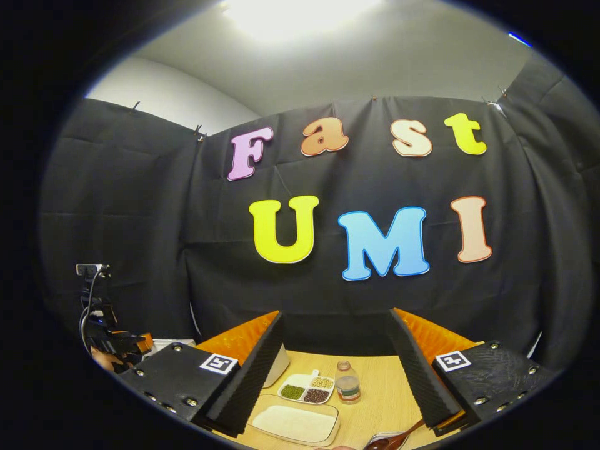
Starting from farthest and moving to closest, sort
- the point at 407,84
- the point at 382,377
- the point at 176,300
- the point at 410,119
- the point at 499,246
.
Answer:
1. the point at 407,84
2. the point at 176,300
3. the point at 410,119
4. the point at 499,246
5. the point at 382,377

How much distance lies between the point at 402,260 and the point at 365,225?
0.684ft

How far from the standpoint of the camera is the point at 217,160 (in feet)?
3.414

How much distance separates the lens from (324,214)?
2.646 feet

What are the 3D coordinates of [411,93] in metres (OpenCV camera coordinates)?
(1.175, -1.755, 1.559)

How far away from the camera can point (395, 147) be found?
0.744 metres

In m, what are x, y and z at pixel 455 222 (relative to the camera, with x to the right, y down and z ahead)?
(0.588, -0.012, 0.601)

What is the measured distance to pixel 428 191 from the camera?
664 millimetres

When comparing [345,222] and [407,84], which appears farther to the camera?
[407,84]

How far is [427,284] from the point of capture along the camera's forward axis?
23.89 inches

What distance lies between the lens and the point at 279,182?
905 millimetres

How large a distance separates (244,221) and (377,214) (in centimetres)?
59.8

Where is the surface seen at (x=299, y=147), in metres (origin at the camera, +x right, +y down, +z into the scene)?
(-0.017, -0.426, 0.910)

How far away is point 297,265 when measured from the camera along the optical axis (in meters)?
0.808

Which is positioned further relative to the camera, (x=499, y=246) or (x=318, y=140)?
(x=318, y=140)

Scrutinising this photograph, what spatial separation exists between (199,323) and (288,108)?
2.665 metres

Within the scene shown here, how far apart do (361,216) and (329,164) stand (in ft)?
0.990

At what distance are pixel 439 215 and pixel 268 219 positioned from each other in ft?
2.335

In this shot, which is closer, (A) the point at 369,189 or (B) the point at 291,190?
(A) the point at 369,189

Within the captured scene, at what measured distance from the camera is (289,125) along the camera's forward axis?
3.164 ft

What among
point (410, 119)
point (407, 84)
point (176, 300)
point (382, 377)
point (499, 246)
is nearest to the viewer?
point (382, 377)

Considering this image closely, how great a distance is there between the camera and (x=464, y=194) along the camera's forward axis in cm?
59.9

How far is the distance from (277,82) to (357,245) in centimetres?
221.0
